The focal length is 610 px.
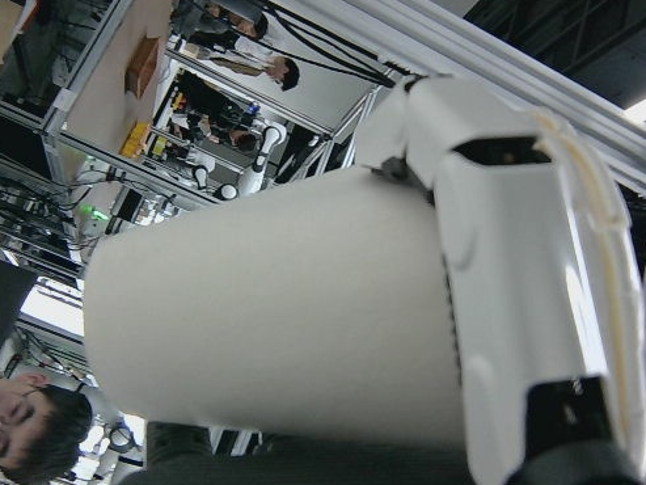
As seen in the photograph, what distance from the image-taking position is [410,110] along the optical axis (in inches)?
3.90

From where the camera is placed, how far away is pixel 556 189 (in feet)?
0.261

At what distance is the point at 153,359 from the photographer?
0.123 metres

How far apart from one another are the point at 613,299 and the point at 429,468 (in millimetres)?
41

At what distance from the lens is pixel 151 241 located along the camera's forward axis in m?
0.131

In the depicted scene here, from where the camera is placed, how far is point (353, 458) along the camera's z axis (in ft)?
0.349

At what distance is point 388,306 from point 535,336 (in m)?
0.031

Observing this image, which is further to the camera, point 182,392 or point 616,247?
point 182,392

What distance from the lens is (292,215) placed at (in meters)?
0.116

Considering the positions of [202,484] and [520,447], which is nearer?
[520,447]

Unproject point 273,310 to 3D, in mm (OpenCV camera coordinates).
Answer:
(-9, 12, 110)

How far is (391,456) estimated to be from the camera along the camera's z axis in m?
0.108

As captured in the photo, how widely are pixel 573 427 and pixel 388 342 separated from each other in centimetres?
3.5

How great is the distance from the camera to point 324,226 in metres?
0.111

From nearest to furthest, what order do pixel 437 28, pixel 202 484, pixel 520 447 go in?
pixel 520 447, pixel 202 484, pixel 437 28

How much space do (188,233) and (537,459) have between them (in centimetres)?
8.2

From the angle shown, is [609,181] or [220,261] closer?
[609,181]

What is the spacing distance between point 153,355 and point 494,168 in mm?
78

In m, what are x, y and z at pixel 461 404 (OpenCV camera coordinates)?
(0.023, 0.027, 0.100)

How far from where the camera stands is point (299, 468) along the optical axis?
10.1 cm

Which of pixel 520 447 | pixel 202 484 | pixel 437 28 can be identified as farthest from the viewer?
pixel 437 28

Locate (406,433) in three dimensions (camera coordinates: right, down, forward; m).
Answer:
(0.015, 0.034, 0.108)

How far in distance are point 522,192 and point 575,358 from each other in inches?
0.86
